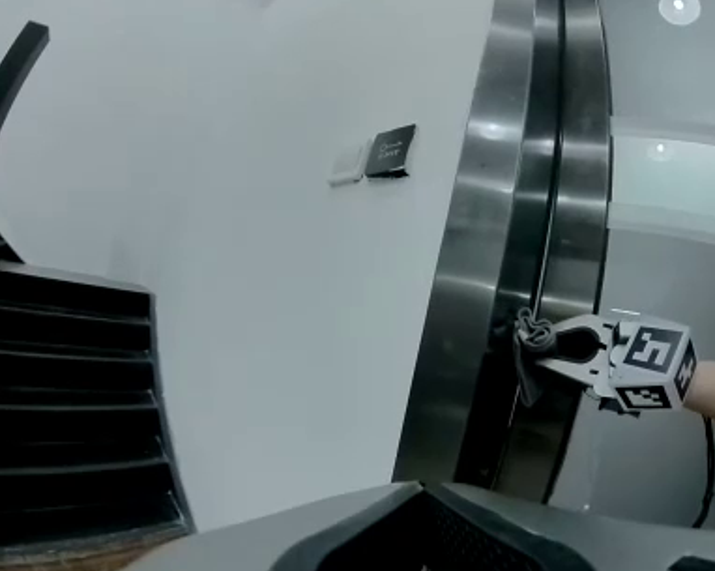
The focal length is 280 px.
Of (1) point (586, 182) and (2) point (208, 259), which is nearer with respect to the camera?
(1) point (586, 182)

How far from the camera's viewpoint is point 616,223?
334 mm

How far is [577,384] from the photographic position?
0.831ft

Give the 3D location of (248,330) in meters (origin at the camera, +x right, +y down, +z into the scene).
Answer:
(-0.266, 0.103, 0.680)

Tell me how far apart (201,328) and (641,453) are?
1.168m

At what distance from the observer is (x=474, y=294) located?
0.867ft

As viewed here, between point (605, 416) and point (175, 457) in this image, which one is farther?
point (175, 457)

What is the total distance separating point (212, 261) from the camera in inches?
37.61

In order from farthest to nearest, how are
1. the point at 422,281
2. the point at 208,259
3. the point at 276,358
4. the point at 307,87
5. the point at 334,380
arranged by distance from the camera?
1. the point at 208,259
2. the point at 307,87
3. the point at 276,358
4. the point at 334,380
5. the point at 422,281

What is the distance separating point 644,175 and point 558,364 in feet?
1.206

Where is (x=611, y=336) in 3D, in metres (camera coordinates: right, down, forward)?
(0.286, 0.050, 0.238)

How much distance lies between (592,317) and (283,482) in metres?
0.628

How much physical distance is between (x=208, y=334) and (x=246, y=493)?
0.481 m

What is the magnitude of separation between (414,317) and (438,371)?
93mm

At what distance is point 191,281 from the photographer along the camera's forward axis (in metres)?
1.107

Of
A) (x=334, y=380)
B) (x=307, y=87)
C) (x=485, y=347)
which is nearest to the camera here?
(x=485, y=347)

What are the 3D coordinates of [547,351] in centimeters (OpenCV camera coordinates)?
(23.3, 7.7, 29.2)

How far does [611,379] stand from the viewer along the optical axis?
197 millimetres

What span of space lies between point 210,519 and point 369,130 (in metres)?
1.241

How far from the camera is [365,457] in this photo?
0.366 m

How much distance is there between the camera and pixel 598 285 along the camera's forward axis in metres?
0.333

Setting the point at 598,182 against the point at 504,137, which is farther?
the point at 598,182

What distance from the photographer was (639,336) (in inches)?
7.61
